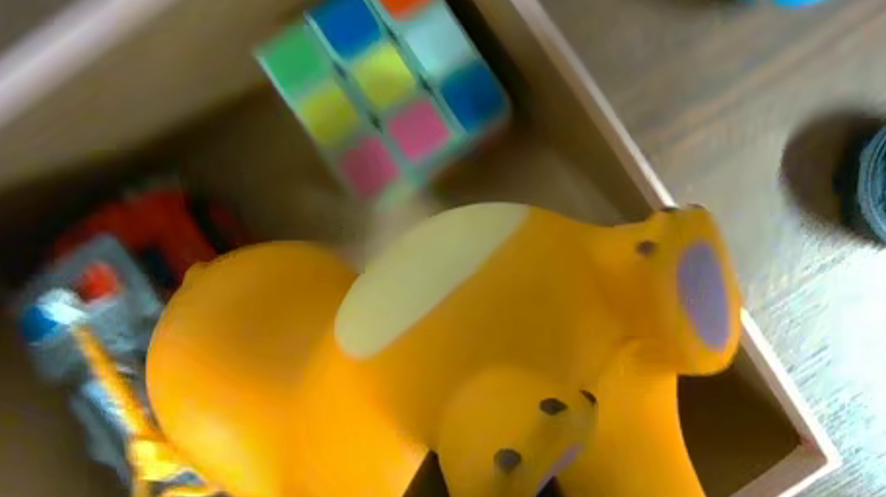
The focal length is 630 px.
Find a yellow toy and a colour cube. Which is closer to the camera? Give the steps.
Yellow toy: at (496, 354), depth ≈ 8.7 cm
Colour cube: at (383, 78), depth ≈ 18.7 cm
Compare the depths: 8.7 < 18.7
Answer: yellow toy
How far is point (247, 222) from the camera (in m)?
0.248
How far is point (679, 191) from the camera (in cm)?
24.6
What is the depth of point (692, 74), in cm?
24.4
